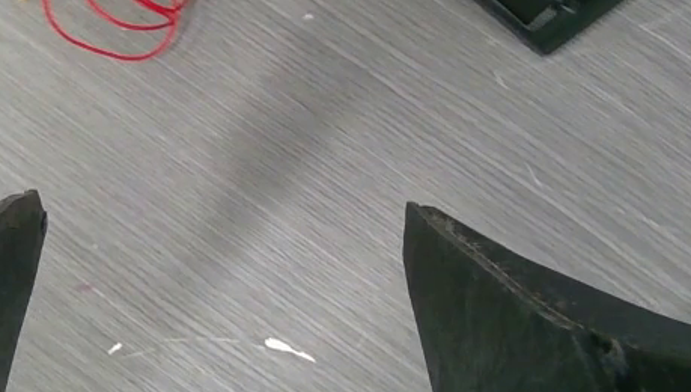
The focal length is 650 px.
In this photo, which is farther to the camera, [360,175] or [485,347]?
[360,175]

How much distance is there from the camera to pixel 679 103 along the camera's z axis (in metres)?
0.330

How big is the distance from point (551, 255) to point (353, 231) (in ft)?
0.313

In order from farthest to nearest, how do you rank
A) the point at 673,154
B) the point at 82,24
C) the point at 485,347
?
the point at 673,154 > the point at 82,24 > the point at 485,347

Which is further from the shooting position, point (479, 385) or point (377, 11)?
point (377, 11)

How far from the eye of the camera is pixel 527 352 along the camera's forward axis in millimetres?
96

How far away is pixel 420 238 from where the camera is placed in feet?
0.465

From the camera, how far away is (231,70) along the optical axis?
1.031ft

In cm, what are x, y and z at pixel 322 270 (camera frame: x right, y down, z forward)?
(-1.3, 3.7, 33.1)

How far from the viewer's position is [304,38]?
31.5 centimetres

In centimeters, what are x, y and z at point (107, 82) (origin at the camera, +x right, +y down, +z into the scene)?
(-12.0, -5.7, 31.1)

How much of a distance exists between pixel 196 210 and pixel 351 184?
0.078m

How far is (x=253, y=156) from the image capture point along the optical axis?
321mm

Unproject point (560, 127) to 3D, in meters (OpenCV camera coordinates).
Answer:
(0.100, -0.033, 0.329)

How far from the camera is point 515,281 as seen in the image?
0.336 ft

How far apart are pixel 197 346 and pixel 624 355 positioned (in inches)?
11.24

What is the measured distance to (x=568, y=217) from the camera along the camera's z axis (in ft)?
1.100

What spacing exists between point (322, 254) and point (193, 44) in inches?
4.82

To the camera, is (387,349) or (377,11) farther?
(387,349)

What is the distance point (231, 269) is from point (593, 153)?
18.3 cm

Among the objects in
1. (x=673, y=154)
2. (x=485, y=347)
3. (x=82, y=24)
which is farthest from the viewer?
(x=673, y=154)

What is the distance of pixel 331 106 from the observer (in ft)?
1.051

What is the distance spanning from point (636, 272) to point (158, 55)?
25.3 centimetres
